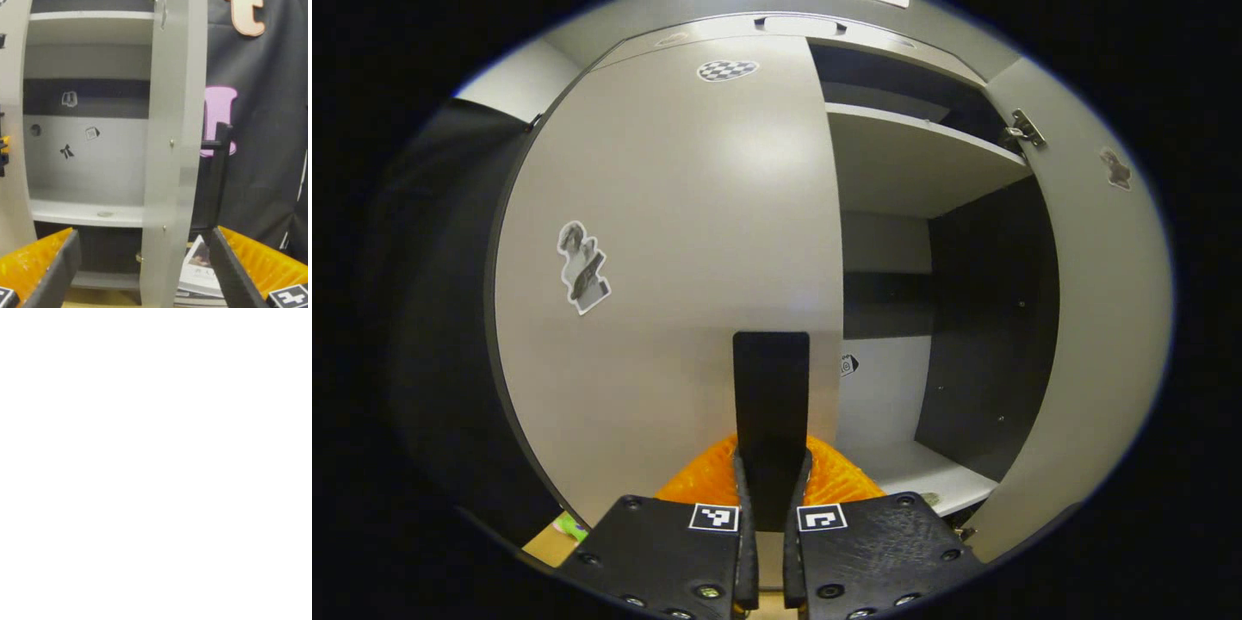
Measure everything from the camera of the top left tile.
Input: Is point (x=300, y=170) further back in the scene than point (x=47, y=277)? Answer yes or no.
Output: Yes.
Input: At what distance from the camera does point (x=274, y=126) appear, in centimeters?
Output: Roughly 101.3 centimeters.
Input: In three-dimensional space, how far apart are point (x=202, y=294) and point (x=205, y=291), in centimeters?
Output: Roughly 1.9 centimeters.
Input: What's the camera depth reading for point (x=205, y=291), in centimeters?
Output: Roughly 63.2 centimeters.
